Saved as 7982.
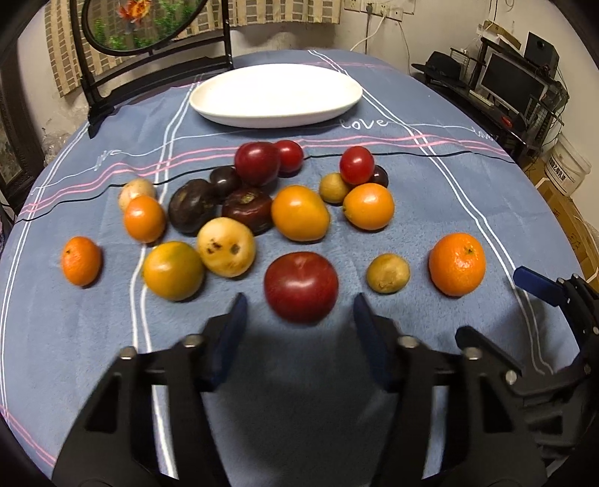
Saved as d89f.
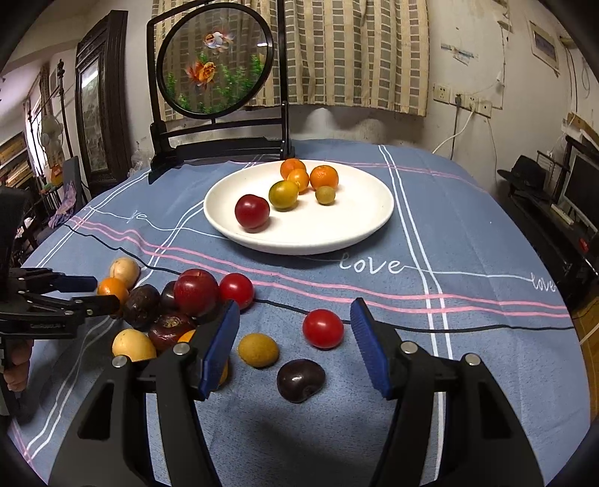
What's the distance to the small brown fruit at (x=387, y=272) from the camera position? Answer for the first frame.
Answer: 13.2 cm
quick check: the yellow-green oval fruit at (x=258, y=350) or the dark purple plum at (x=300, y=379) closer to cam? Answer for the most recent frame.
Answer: the dark purple plum
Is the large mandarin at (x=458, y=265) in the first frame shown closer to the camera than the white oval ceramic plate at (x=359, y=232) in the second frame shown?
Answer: yes
